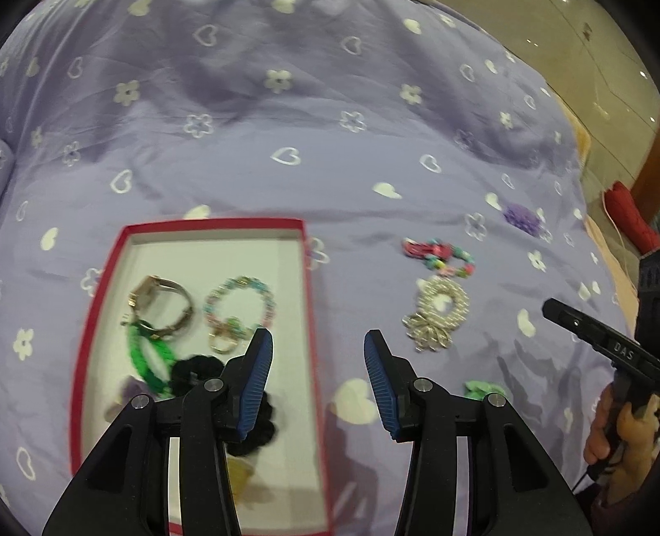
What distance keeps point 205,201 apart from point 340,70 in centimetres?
31.2

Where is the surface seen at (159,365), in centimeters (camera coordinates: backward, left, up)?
(-17.4, 14.5, -8.3)

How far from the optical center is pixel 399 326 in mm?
235

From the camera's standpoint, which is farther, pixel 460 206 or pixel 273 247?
pixel 460 206

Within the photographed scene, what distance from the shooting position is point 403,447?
0.537ft

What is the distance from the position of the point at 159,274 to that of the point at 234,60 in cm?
31.8

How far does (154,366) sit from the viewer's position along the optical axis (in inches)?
6.80

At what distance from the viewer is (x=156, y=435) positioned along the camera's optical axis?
0.054 meters

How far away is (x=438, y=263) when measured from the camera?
0.909ft

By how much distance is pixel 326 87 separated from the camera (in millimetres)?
353

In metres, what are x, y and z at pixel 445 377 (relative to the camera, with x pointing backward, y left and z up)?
(-0.207, -0.107, -0.100)

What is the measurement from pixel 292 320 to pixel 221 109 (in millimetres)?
322

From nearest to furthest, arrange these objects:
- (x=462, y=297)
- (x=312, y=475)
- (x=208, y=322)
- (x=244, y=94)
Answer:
(x=312, y=475), (x=208, y=322), (x=462, y=297), (x=244, y=94)

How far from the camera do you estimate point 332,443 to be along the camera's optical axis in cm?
16.2

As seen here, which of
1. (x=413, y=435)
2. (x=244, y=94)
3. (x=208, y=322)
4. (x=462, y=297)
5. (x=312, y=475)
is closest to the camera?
(x=413, y=435)

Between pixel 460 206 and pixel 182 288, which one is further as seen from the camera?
pixel 460 206

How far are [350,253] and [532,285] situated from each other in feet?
0.920

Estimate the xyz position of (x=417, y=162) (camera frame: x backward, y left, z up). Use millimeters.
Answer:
(-392, -149, 177)

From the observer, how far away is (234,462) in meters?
0.136

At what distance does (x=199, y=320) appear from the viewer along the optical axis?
0.208m

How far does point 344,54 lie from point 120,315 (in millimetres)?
494

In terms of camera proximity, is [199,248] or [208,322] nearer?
[208,322]

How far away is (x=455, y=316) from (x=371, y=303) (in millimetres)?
90
